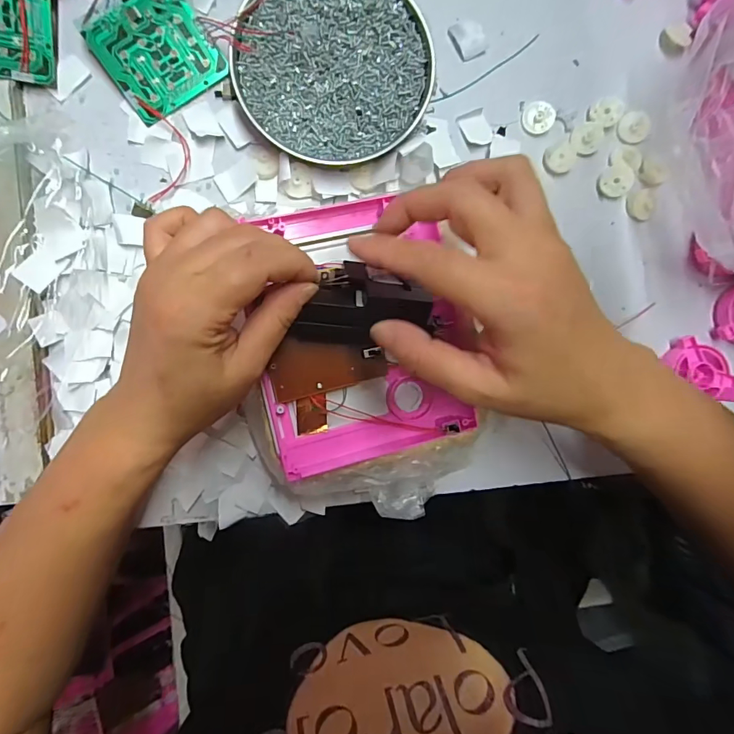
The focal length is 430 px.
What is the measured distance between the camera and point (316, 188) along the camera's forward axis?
29.6cm

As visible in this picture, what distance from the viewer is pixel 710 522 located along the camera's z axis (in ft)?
0.803

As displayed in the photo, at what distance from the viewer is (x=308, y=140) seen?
0.293 metres

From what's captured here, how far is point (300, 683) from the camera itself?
0.726ft

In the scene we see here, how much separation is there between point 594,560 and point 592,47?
30.58 inches

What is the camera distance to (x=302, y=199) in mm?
301

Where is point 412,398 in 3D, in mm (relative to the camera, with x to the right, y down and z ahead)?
(30, 20, 304)

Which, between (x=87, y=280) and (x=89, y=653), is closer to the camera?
(x=87, y=280)

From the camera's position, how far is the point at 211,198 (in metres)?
0.296

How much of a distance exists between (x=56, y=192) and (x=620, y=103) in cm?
41.5

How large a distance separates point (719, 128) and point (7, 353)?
505mm

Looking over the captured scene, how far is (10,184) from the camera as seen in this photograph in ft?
0.866

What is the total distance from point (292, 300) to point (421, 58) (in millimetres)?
209

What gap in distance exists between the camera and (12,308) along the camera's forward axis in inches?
10.55

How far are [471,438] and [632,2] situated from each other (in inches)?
14.21

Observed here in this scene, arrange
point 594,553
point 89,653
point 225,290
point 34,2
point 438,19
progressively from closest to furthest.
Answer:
1. point 225,290
2. point 34,2
3. point 438,19
4. point 89,653
5. point 594,553

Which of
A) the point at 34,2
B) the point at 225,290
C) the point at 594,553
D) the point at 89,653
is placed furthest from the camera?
the point at 594,553

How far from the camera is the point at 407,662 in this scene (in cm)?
22.9

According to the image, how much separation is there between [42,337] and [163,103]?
181 mm

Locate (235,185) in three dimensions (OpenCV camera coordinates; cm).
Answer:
(-9.5, -13.1, 29.5)

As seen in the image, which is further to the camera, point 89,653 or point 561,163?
point 89,653

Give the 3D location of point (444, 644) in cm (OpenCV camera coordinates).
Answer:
(3.8, 14.1, 23.8)
